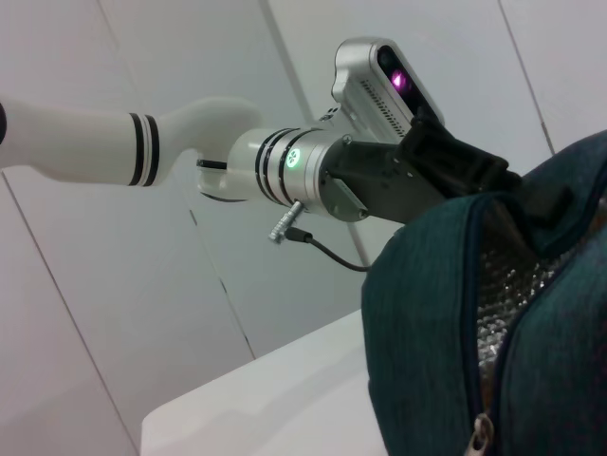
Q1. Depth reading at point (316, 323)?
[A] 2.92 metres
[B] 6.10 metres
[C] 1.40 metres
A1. C

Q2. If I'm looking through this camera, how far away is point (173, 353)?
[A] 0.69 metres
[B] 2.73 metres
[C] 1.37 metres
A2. C

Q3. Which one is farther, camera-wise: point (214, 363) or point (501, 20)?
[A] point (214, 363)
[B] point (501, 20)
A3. A

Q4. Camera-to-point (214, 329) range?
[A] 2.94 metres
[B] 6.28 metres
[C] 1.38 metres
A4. C

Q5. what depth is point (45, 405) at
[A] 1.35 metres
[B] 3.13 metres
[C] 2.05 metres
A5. A

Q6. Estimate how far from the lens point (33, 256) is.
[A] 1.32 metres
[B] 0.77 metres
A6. A

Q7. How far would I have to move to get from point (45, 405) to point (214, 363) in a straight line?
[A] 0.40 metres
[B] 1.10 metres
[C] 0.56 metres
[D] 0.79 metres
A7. A

